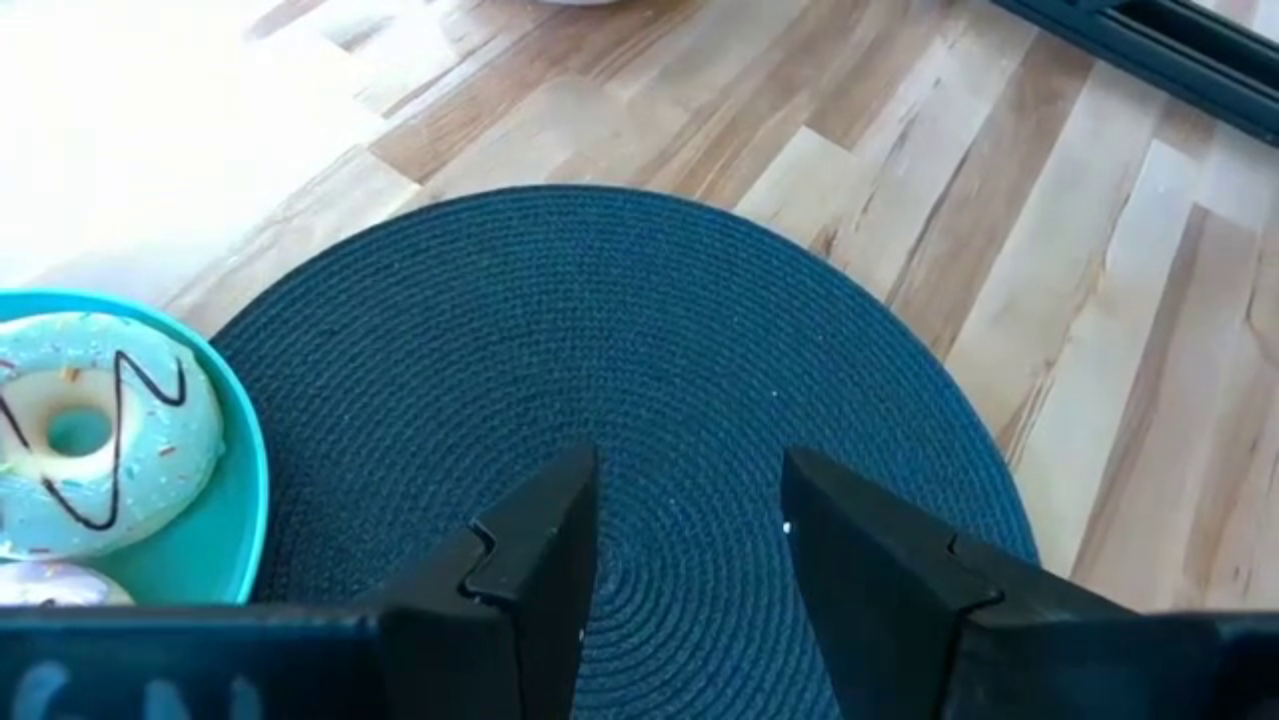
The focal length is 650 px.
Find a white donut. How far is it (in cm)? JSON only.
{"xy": [100, 377], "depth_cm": 22.7}
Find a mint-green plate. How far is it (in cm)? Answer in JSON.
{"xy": [188, 567], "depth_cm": 23.4}
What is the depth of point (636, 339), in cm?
30.8
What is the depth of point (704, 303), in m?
0.321
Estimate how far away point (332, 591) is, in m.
0.245
